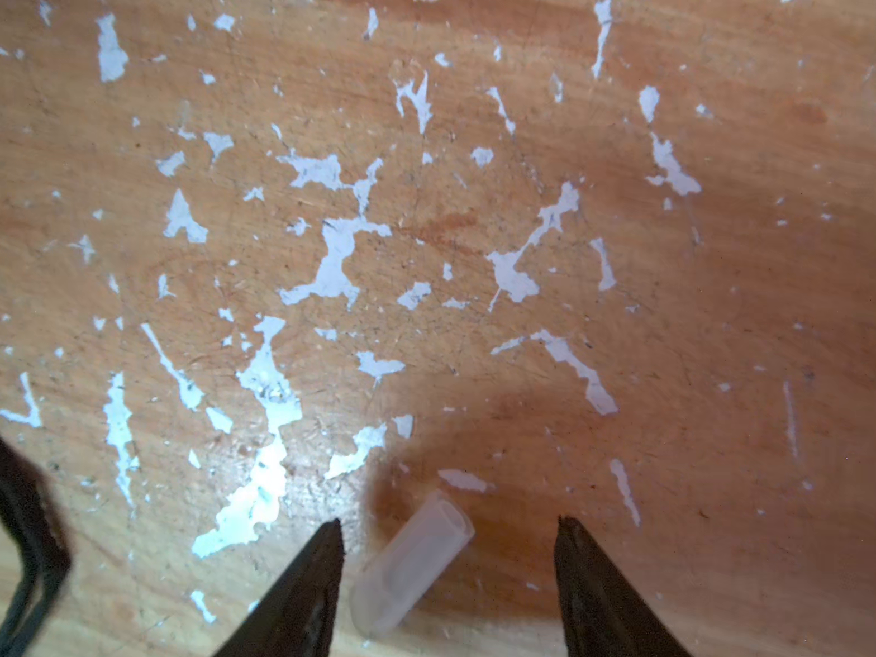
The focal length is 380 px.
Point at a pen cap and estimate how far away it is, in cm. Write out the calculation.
Pixel: (409, 566)
Opposite edges: (356, 628), (457, 505)
Size in the image = sqrt((457 - 356)**2 + (628 - 505)**2) = 159 px
Physical size ~ 4.4 cm
Distance = focal length * physical size / size in the image = 380 * 4.4 / 159 = 10.5 cm
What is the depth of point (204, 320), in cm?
11.5
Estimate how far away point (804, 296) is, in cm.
10.9
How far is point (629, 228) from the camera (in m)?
0.11
